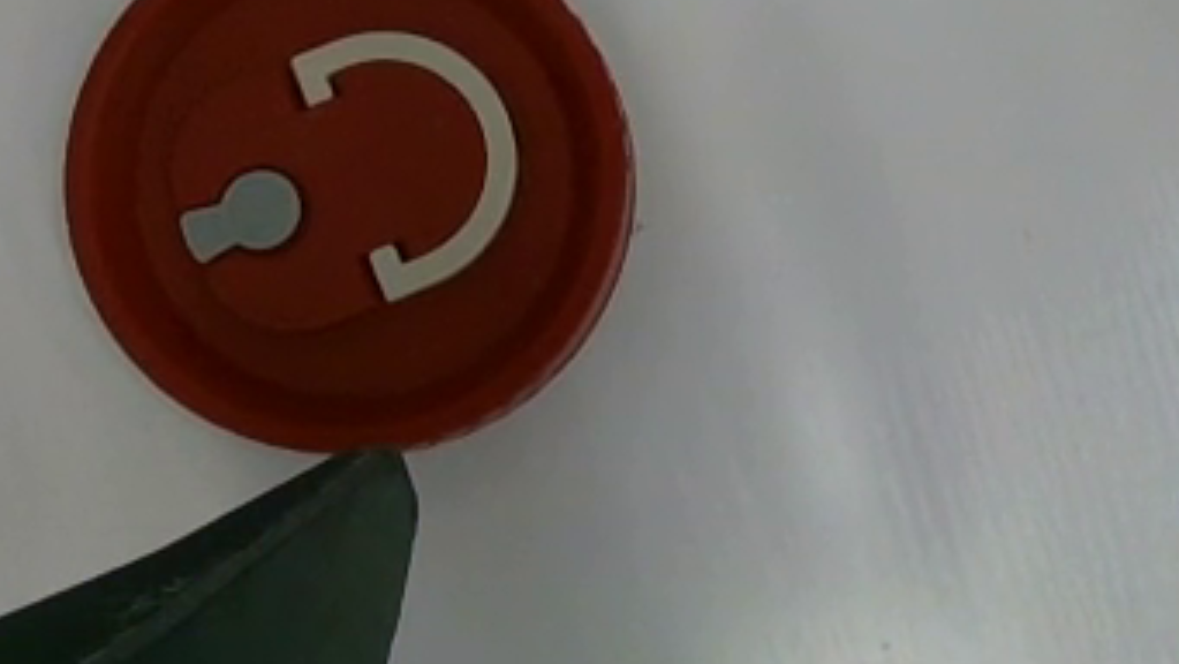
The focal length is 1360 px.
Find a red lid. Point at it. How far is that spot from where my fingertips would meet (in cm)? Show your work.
Where the fingertips would meet: at (786, 480), depth ≈ 14.9 cm
Red lid: at (357, 181), depth ≈ 27.6 cm
Ahead = object depth − fingertip depth = 27.6 − 14.9 = 12.7 cm
Right of the fingertips ≈ -8.7 cm
Down from the fingertips ≈ -4.5 cm
Distance = √(ahead² + right² + down²) = √(12.7² + (-8.7)² + (-4.5)²) = 16.0 cm
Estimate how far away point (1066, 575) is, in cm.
29.3
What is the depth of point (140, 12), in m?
0.274
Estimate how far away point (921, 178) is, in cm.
29.8
